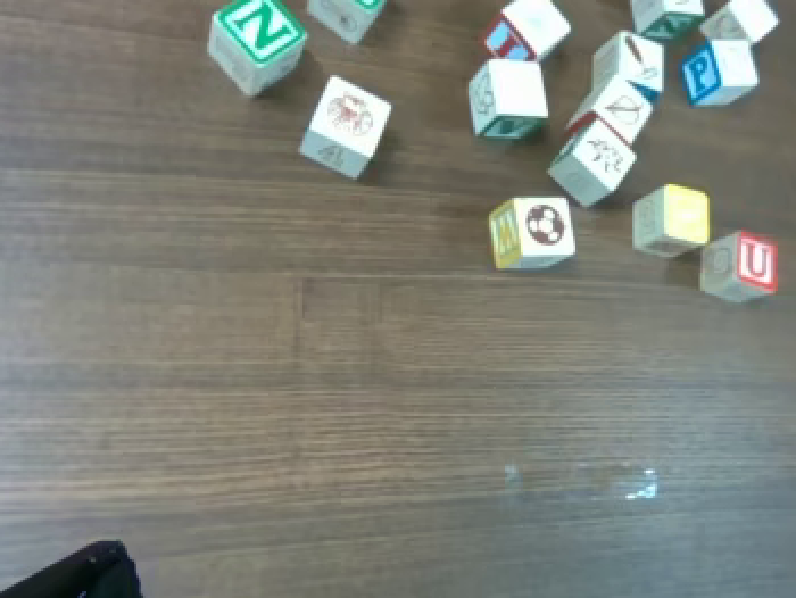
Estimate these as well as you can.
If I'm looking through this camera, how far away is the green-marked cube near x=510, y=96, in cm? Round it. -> 37 cm
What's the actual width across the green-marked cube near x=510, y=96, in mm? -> 40 mm
